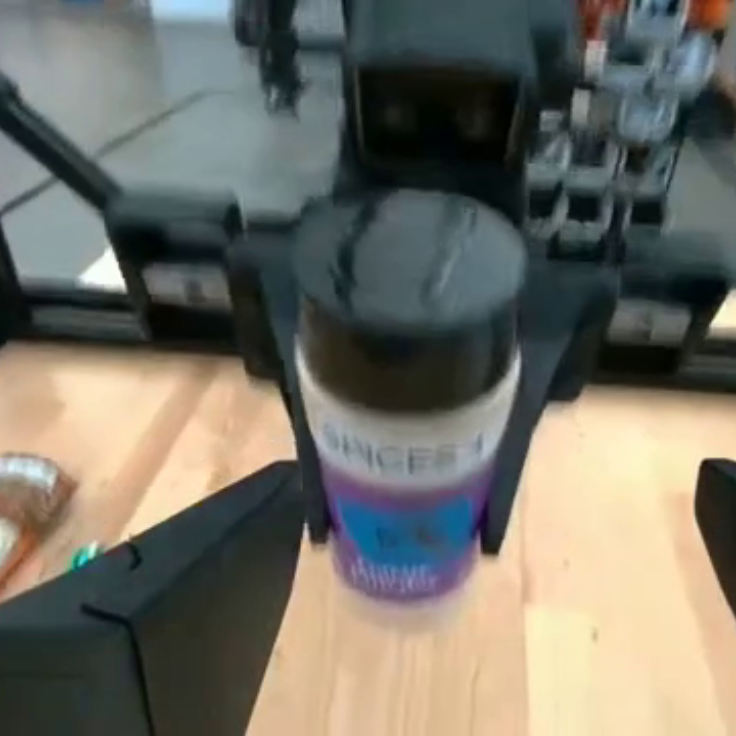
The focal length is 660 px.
The glossy black lid has a width of four centimetres.
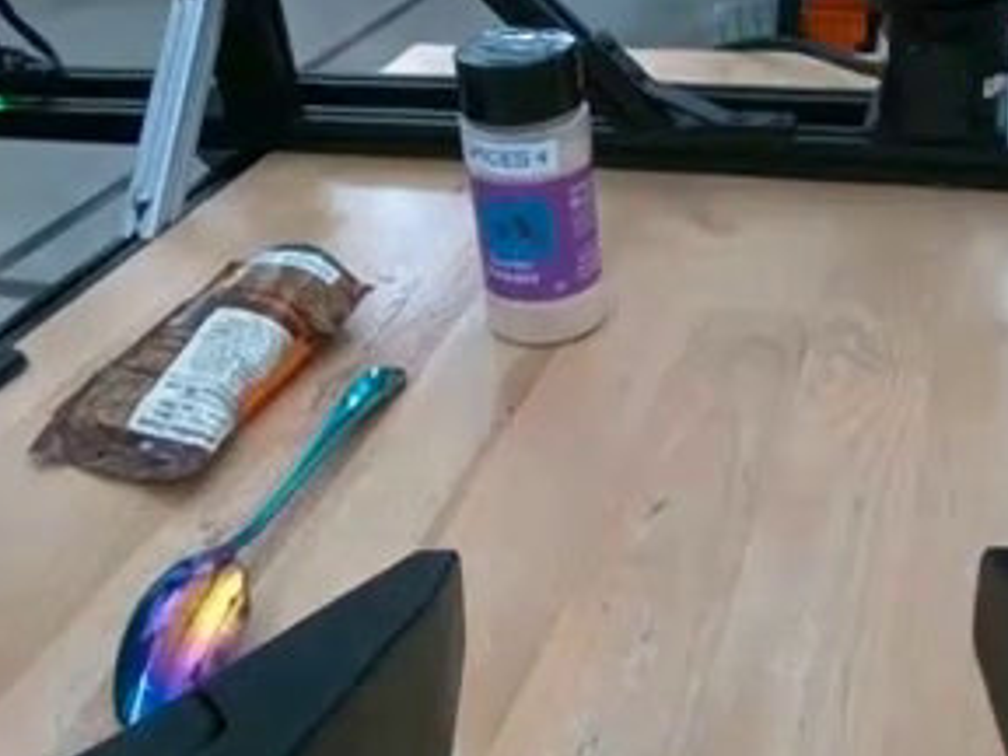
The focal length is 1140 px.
The small jar has a width of four centimetres.
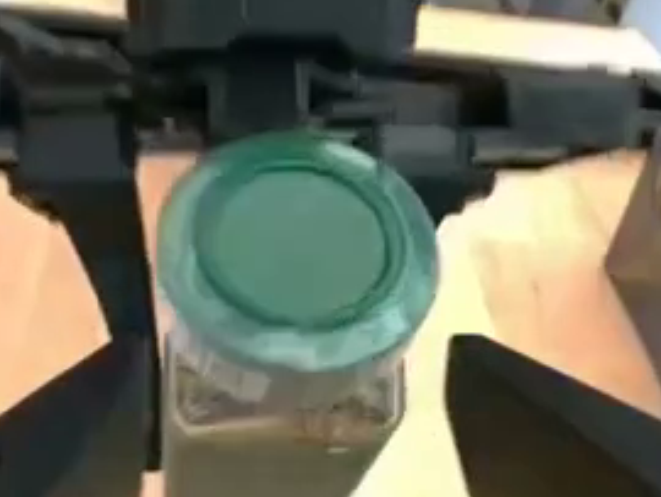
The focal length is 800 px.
The lid seen at <295, 241> has a width of four centimetres.
